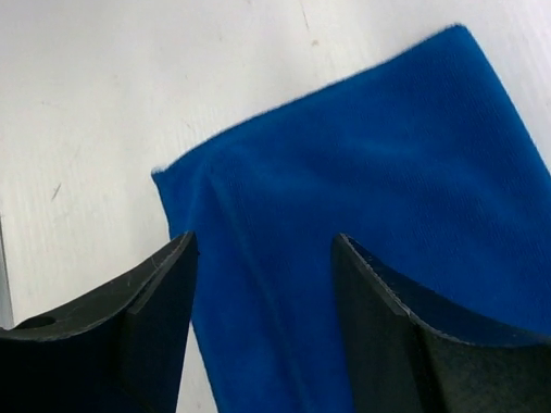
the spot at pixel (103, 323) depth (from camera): 0.073 m.
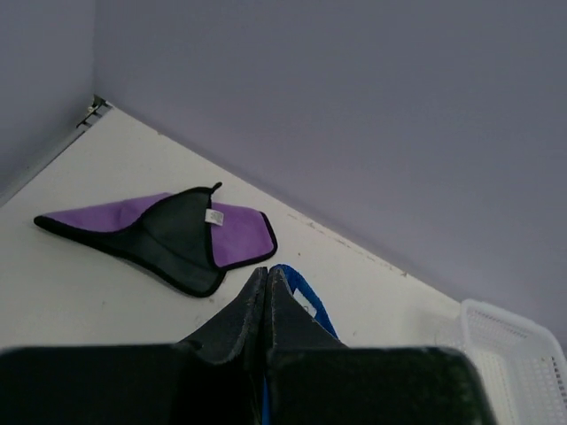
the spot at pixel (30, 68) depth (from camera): 0.431 m.
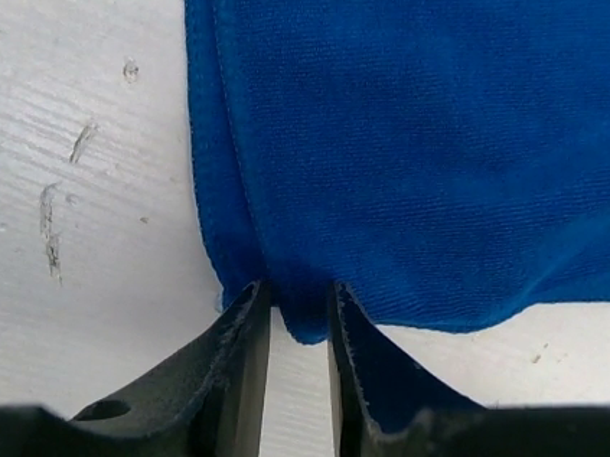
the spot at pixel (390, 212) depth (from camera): 0.163 m.
